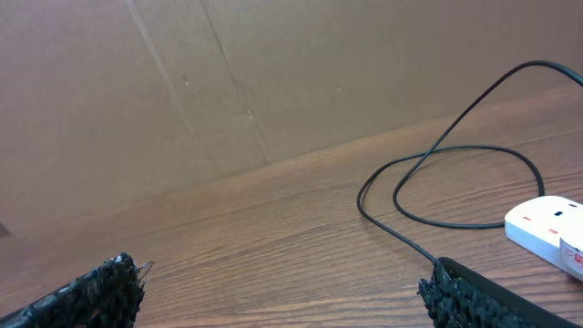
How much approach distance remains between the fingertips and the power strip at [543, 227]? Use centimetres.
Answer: Approx. 14.4 cm.
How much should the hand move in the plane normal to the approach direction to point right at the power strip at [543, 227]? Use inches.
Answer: 8.9 in to the right, 3.5 in down.
